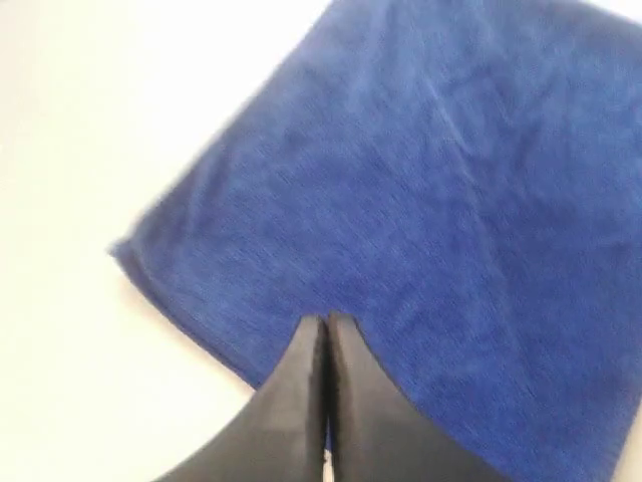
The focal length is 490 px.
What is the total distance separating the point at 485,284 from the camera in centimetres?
28.2

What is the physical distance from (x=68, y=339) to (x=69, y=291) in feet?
0.10

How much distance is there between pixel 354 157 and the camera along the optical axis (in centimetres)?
32.2

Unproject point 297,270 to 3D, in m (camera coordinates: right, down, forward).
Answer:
(-0.013, 0.031, 0.296)

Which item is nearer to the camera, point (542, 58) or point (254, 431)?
point (254, 431)

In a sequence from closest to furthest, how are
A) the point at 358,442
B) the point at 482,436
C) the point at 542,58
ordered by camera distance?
the point at 358,442 < the point at 482,436 < the point at 542,58

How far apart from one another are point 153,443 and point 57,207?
0.592 ft

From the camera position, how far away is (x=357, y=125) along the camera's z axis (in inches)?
13.02

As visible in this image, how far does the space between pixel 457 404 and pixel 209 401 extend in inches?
5.41

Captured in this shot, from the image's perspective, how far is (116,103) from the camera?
0.39 metres

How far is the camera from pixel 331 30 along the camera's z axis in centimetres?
37.3

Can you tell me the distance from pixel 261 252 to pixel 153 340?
8.5cm

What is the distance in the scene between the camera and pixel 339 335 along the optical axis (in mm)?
102

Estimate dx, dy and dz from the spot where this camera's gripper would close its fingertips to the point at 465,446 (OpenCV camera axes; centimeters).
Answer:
(7.2, 8.3, 13.2)

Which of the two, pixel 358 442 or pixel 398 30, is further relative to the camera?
pixel 398 30

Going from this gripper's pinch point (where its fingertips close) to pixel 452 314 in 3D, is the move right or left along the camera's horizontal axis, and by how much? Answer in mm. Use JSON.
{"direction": "right", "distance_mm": 73}

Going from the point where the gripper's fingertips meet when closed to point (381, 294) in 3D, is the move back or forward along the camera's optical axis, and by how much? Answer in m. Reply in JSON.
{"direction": "forward", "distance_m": 0.162}

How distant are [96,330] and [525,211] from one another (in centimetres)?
27.4

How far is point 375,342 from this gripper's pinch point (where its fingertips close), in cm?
15.8

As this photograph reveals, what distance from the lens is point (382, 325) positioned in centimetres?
27.5

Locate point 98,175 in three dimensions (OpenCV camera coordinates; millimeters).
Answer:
(-160, -32, 362)

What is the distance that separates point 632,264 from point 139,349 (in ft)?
0.95

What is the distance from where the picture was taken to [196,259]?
30.8 cm

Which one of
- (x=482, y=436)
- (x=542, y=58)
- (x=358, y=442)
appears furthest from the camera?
(x=542, y=58)

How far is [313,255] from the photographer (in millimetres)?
298

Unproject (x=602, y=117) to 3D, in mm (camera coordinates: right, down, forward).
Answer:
(182, -65, 321)

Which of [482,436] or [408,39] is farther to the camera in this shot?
[408,39]
